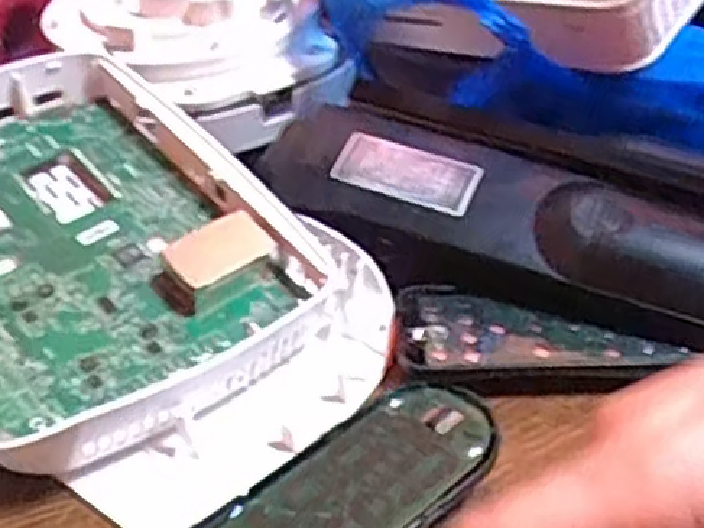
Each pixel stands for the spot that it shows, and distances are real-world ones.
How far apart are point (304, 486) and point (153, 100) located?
18.1 centimetres

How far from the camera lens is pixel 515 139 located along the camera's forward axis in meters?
0.378

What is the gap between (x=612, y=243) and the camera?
13.56 inches

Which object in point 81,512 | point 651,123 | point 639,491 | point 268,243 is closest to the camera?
point 639,491

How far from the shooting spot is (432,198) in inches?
14.26

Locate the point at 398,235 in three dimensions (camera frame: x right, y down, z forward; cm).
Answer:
(1.7, -1.1, 35.9)

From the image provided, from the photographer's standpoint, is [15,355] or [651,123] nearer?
[15,355]

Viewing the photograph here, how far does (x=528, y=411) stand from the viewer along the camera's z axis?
0.335 meters

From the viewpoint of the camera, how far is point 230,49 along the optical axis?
43.1cm

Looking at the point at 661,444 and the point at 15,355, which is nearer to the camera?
the point at 661,444

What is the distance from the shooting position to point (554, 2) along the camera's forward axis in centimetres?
37.9

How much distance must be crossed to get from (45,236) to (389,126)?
5.61 inches

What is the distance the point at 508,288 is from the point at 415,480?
9.1 centimetres

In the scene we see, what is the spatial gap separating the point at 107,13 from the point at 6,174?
0.130 metres

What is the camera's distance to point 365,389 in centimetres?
34.0

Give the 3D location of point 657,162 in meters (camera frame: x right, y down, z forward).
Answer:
(0.112, -0.037, 0.359)

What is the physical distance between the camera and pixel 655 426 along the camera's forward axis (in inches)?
7.42

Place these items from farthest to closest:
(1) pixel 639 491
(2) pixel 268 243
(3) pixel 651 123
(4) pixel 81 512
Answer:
(3) pixel 651 123 → (2) pixel 268 243 → (4) pixel 81 512 → (1) pixel 639 491

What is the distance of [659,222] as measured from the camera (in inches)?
13.72

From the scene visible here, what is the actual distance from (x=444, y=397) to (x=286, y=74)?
18.6 centimetres

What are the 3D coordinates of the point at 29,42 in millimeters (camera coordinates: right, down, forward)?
(-167, -115, 493)

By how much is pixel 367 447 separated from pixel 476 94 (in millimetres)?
160

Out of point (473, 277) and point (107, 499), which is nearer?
point (107, 499)
